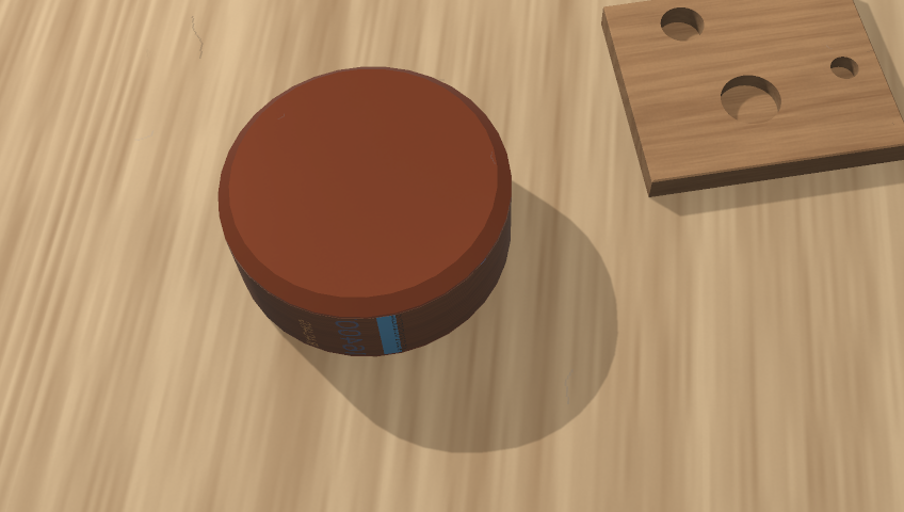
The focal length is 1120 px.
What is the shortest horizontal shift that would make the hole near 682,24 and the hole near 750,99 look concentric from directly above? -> about 4 centimeters
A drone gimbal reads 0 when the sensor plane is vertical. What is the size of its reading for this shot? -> about 62°
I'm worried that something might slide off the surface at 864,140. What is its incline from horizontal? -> about 0°
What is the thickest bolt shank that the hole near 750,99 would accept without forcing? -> about 2 centimeters
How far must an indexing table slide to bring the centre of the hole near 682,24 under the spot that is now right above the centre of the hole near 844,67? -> about 5 centimeters
